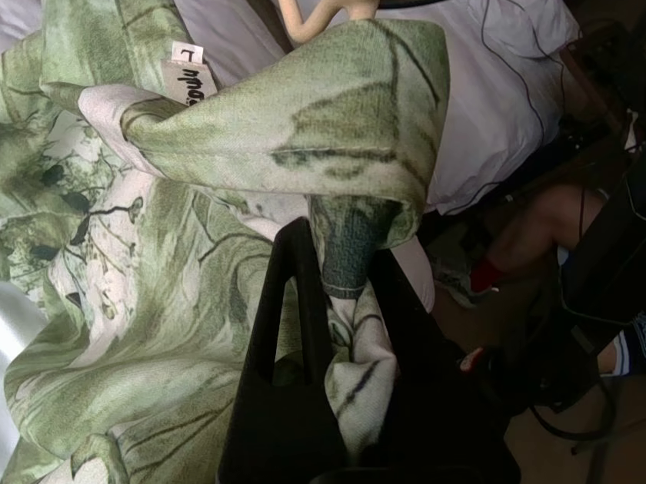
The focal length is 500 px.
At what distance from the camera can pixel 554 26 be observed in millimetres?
1374

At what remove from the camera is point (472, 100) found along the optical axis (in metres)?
1.16

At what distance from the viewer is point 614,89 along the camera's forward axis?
1.01 meters

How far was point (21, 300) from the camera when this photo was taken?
38.8 cm

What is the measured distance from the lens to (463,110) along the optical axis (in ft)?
3.82

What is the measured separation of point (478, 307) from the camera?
1571mm

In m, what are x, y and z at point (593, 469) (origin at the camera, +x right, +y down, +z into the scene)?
(0.873, 0.741, 1.643)

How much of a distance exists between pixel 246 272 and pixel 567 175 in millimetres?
1275

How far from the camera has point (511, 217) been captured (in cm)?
135.3

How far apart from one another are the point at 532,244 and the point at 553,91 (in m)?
0.40

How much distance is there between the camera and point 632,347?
3.681 feet

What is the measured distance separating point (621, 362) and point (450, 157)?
1.942 ft

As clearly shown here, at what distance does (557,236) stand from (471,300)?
0.37m

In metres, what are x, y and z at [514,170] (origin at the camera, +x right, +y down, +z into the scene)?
(0.466, -0.174, 1.257)

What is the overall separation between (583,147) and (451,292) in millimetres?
567

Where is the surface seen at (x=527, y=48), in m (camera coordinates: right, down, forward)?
(0.513, -0.490, 1.306)

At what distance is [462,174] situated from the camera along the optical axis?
48.25 inches
